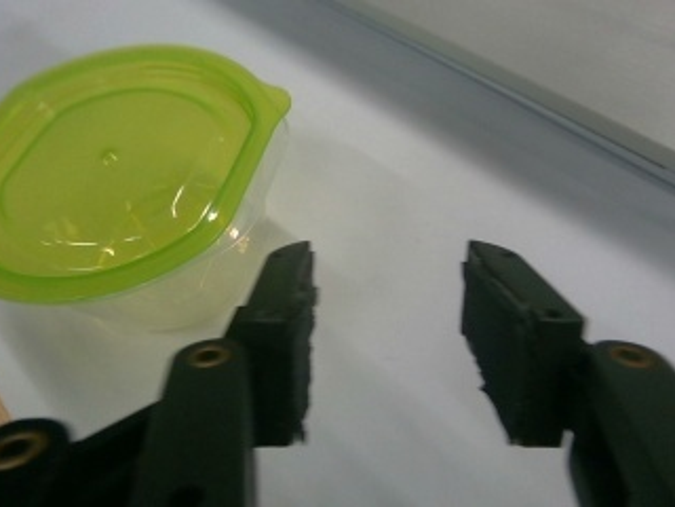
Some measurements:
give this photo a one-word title gripper
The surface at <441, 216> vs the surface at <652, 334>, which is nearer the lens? the surface at <652, 334>
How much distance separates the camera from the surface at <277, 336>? 7.3 cm
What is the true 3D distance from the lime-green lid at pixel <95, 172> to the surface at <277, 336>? 12.6 cm
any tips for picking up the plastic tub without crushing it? grip the sides gently
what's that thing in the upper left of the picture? it's a clear plastic container with a green lid.
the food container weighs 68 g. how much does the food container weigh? 68 g
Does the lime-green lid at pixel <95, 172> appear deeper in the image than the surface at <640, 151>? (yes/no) no
